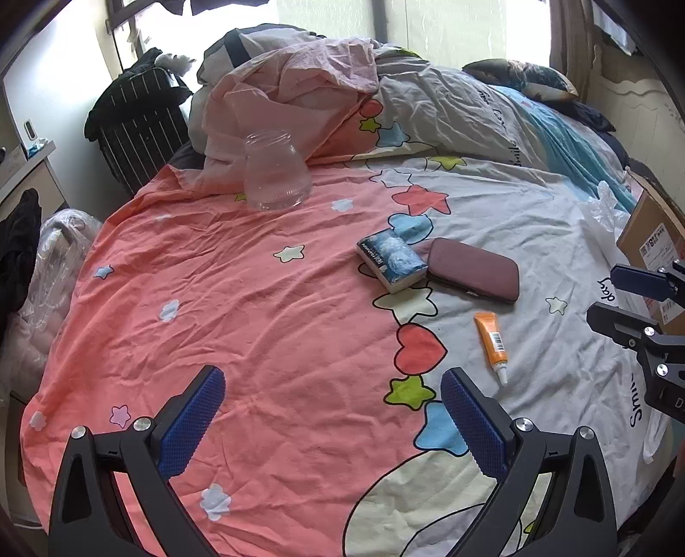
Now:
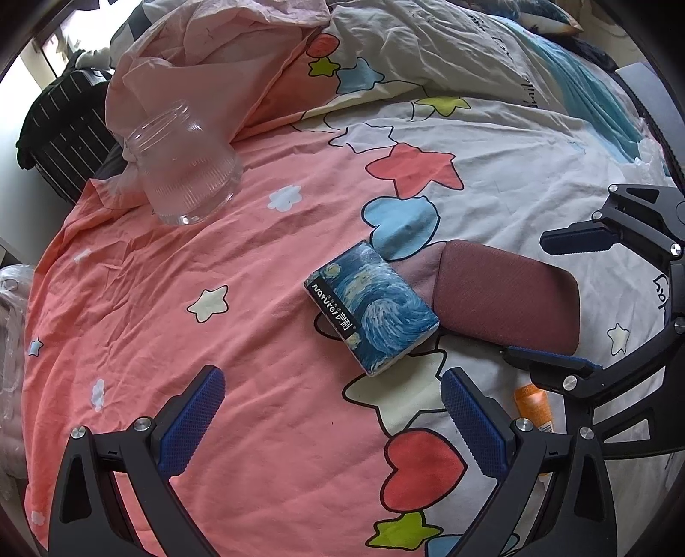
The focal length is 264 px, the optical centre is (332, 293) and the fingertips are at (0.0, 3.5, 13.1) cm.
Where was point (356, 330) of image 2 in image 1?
[385, 263]
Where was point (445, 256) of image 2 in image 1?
[435, 244]
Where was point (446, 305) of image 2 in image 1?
[434, 265]
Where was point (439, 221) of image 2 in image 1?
[432, 228]
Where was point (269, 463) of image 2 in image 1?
[324, 338]
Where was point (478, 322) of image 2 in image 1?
[452, 274]
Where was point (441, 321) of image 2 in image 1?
[430, 269]
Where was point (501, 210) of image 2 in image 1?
[472, 227]
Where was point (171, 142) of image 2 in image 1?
[272, 154]
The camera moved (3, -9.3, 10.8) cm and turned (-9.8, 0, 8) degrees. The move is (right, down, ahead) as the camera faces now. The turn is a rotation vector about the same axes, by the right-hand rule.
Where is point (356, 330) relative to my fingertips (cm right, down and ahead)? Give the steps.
In image 1: (385, 263)
Lens distortion: small
Without the rotation = (385, 263) rotated by (9.8, 0, -8) degrees = (379, 209)
Disparity in y = 209 - 330 = -121 px
Pixels from centre = 209 - 293 = -84 px
Depth = (focal length * move down - pixels from centre * move ahead) / disparity = (264 * (-9.3) - (-84) * 10.8) / (-121) = (-2455.2 - (-907.2)) / (-121) = -1548 / (-121) = 12.8 cm
Right of the camera = (x - centre x) * depth / focal length = (356 - 332) * 12.8 / 264 = 1.2 cm
Down from the camera = (y - centre y) * depth / focal length = (330 - 293) * 12.8 / 264 = 1.8 cm
From the fingertips = (right, down, depth) - fingertips = (1.2, 1.8, 12.8) - (0.0, 3.5, 13.1) = (1.2, -1.7, -0.3) cm
Between the fingers? maybe
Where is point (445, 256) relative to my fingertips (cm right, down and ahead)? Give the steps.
In image 1: (435, 244)
Lens distortion: too large to triangulate
Depth: about 14.7 cm
Right of the camera: about 6.8 cm
Down from the camera: about -2.2 cm
From the fingertips = (right, down, depth) - fingertips = (6.8, -2.2, 14.7) - (0.0, 3.5, 13.1) = (6.8, -5.7, 1.6) cm
Between the fingers? no
